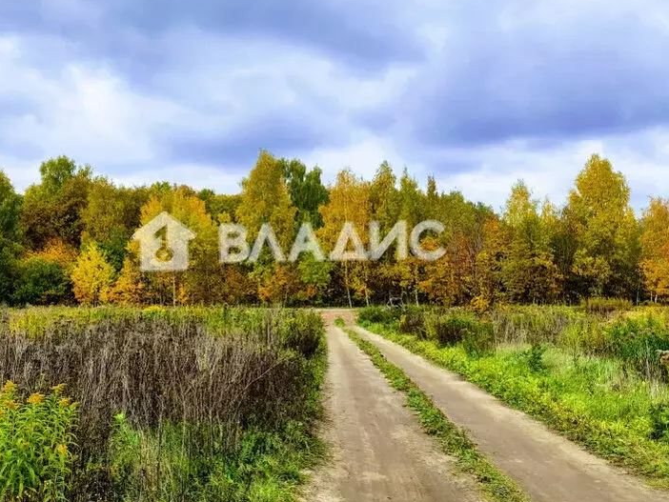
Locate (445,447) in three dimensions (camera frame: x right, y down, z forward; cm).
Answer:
(147, 264, 767)

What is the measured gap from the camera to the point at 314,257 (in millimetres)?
40559

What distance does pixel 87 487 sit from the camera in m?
4.00

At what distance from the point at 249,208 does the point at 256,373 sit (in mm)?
33893

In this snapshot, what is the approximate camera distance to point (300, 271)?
132ft

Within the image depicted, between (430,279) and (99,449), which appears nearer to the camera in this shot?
(99,449)

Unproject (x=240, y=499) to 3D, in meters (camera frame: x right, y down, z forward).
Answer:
(-0.88, 2.32, 5.18)

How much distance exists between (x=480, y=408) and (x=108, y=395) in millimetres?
6461

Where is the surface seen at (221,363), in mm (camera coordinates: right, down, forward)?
(-1816, 1801, 8828)

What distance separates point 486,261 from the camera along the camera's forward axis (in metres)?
32.7

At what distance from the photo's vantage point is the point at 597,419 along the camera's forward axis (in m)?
8.95

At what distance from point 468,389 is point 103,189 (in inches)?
1801

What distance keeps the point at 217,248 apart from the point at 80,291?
12425 mm

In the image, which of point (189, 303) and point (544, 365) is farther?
point (189, 303)

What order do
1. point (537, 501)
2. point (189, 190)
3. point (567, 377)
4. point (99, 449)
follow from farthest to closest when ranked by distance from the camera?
point (189, 190), point (567, 377), point (537, 501), point (99, 449)

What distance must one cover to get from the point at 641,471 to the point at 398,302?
105ft

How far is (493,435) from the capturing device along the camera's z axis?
8.38m

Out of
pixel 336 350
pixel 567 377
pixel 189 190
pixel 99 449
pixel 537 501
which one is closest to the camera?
pixel 99 449

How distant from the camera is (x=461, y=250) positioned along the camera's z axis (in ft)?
113

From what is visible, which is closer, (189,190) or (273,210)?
(273,210)

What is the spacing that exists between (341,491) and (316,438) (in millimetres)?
1967

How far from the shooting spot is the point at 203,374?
787 cm

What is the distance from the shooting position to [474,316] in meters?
26.4
